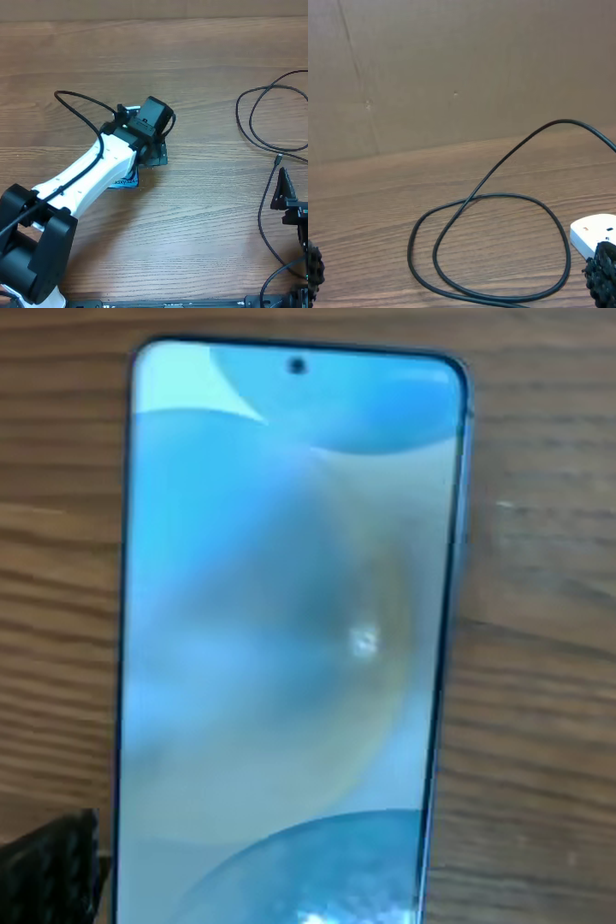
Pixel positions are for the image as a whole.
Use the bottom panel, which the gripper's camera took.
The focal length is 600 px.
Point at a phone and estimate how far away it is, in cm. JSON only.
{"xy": [286, 640], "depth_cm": 13.3}
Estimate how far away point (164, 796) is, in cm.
14.0
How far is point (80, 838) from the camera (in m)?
0.09
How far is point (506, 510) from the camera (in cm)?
13.7
